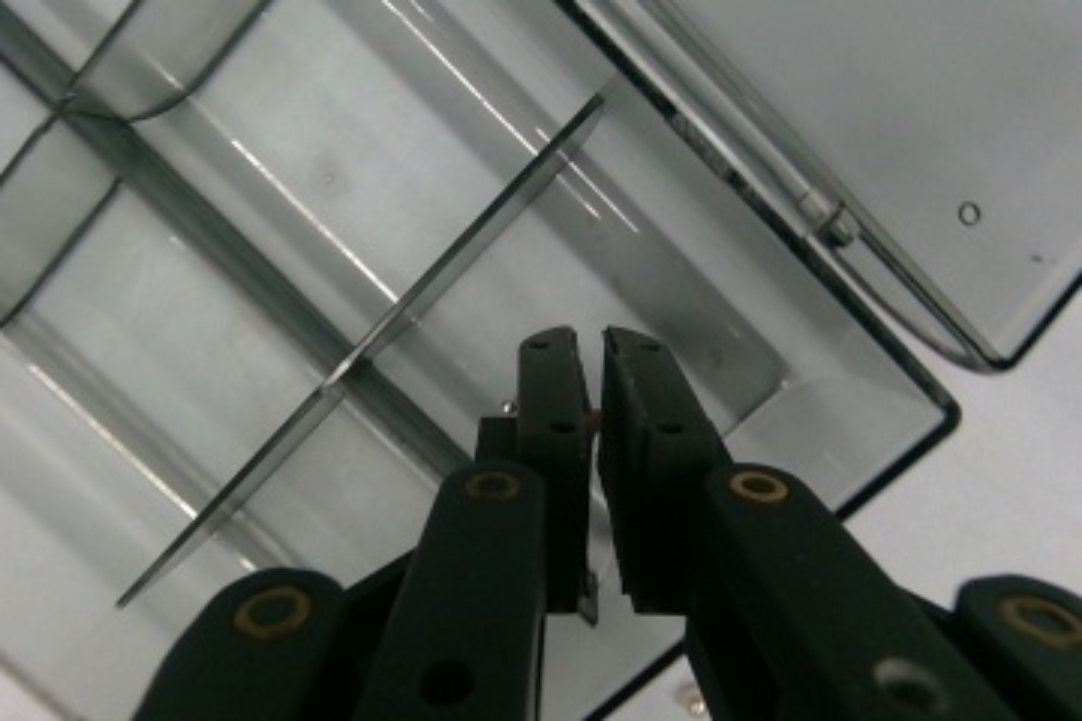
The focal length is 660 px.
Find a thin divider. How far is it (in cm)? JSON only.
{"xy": [518, 193], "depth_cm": 12.0}
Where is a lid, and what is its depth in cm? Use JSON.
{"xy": [939, 130], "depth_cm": 11.4}
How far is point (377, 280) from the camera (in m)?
0.12
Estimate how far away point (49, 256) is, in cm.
12.5
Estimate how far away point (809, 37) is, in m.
0.11
